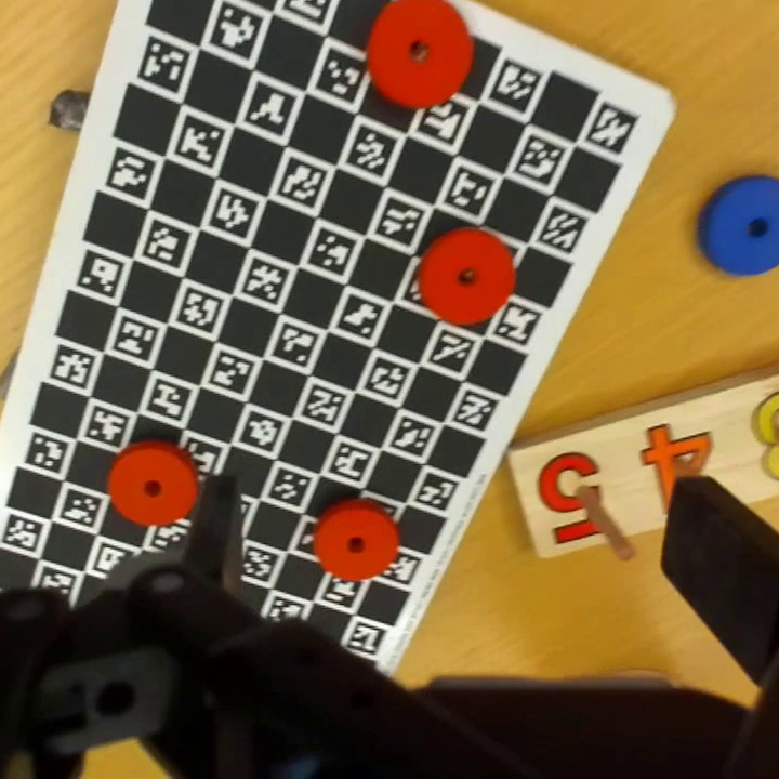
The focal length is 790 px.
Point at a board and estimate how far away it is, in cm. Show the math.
Pixel: (250, 254)
Endpoints: (48, 249), (534, 389)
Size in pixels = sqrt((534 - 48)^2 + (389 - 249)^2) = 506 px
True size ≈ 20.1 cm
Distance from the camera = focal length * true size / size in pixels = 790 * 20.1 / 506 = 31.4 cm
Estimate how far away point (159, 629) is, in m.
0.106
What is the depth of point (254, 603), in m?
0.357
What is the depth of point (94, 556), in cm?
34.6
